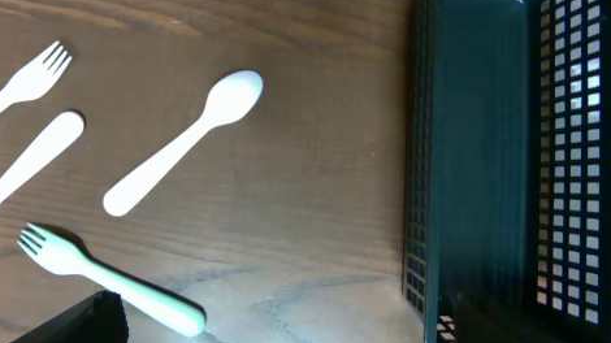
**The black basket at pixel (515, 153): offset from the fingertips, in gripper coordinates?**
right: 193 millimetres, down: 73 millimetres, forward: 249 millimetres

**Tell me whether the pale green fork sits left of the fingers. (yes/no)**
yes

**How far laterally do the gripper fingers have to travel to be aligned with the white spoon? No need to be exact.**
left: 79 millimetres

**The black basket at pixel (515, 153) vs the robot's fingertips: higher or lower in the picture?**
higher

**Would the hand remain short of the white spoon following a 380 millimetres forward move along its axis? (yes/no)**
no

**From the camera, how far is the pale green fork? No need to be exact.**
326 millimetres

